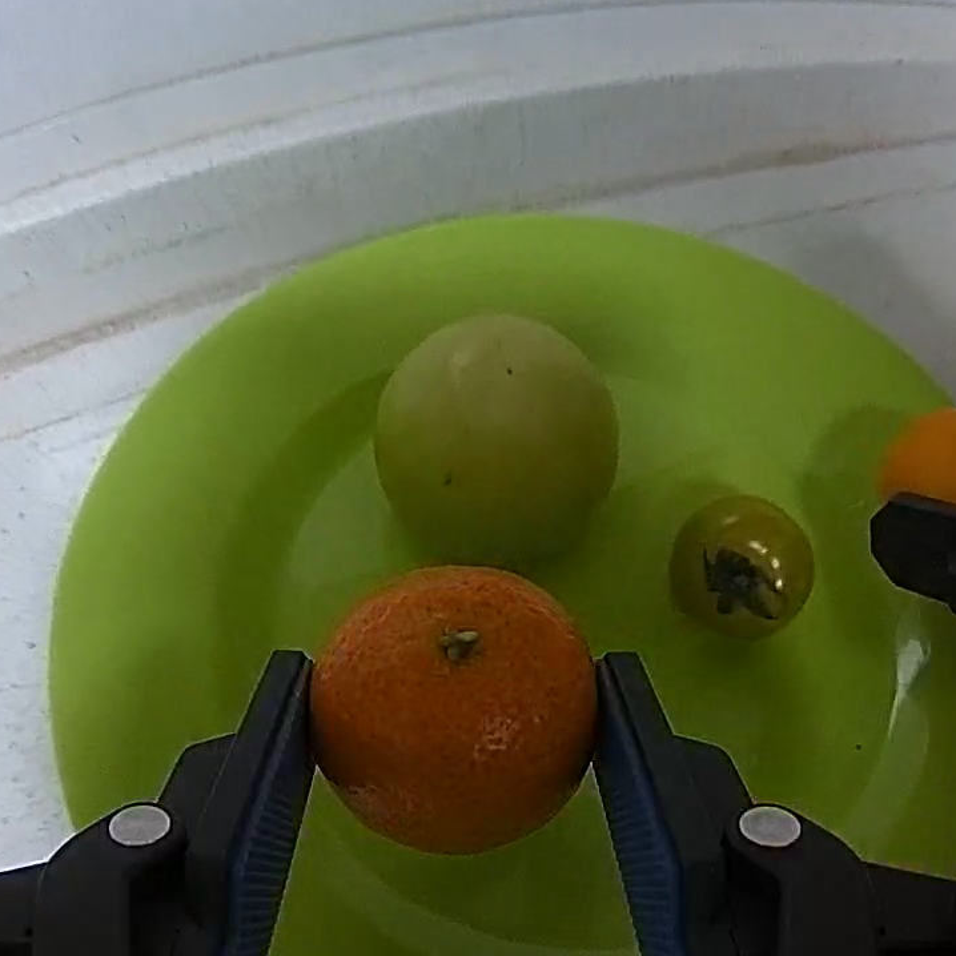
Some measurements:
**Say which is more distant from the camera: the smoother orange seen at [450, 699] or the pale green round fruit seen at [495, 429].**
the pale green round fruit

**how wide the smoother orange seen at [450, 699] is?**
3.8 centimetres

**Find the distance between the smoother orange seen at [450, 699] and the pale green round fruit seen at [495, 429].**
6.3 centimetres

